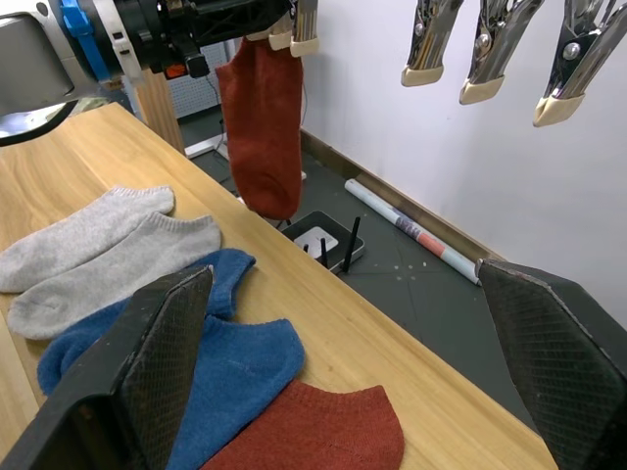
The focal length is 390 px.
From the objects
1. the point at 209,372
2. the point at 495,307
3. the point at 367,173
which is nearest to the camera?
the point at 495,307

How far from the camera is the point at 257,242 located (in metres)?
0.397

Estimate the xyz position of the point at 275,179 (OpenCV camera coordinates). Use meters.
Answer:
(-0.038, -0.052, 0.404)

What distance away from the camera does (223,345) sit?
295 millimetres

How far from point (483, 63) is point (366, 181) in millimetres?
1206

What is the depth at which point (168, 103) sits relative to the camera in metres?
0.602

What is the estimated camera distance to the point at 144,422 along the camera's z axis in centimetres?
6.3

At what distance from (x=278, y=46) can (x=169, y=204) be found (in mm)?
226

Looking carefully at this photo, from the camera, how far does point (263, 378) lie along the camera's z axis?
27.6cm

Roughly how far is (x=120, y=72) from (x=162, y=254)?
0.613 ft

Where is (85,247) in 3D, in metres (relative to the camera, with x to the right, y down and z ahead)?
(-0.234, 0.019, 0.392)

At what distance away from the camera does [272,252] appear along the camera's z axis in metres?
0.385

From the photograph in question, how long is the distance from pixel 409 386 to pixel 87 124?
0.632m

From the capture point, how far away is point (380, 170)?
1312mm

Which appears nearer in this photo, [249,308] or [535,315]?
[535,315]

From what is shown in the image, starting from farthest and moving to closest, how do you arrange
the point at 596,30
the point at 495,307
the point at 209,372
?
the point at 209,372 > the point at 596,30 > the point at 495,307

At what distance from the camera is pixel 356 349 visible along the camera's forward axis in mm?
302

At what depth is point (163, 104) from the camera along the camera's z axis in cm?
60.0

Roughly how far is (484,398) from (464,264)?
905mm

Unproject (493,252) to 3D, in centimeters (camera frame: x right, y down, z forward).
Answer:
(51.8, 6.6, 108.1)

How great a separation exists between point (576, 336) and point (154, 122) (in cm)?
64.8

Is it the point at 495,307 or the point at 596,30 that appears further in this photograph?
the point at 596,30

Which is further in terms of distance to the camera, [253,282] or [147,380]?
[253,282]
